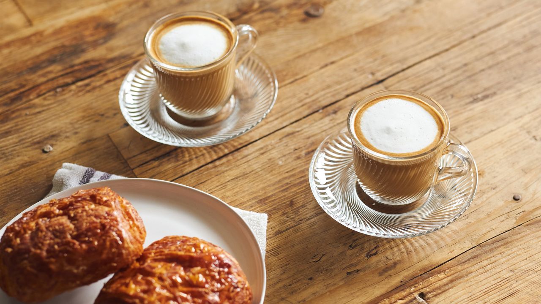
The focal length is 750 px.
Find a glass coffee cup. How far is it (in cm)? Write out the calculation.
Location: (394, 159)
Edge pixels: (364, 98), (433, 185)
Size in the image = √((433 − 364)² + (185 − 98)²) = 111 px
True size ≈ 8.2 cm
Distance = focal length × true size / size in the image = 750 × 8.2 / 111 = 55.4 cm
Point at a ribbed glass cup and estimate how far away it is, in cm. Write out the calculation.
Location: (404, 169)
Edge pixels: (354, 161), (469, 159)
Size in the image = √((469 − 354)² + (161 − 159)²) = 115 px
True size ≈ 8.5 cm
Distance = focal length × true size / size in the image = 750 × 8.5 / 115 = 55.4 cm
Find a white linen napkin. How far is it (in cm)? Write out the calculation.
Location: (90, 176)
Edge pixels: (57, 172), (265, 228)
Size in the image = √((265 − 57)² + (228 − 172)²) = 215 px
True size ≈ 17.1 cm
Distance = focal length × true size / size in the image = 750 × 17.1 / 215 = 59.7 cm
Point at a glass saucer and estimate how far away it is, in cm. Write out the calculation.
Location: (375, 213)
Edge pixels: (310, 180), (464, 210)
Size in the image = √((464 − 310)² + (210 − 180)²) = 157 px
True size ≈ 12.1 cm
Distance = focal length × true size / size in the image = 750 × 12.1 / 157 = 57.8 cm
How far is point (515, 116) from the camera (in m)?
0.649
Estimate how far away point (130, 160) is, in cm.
63.2
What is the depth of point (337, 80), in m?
0.692
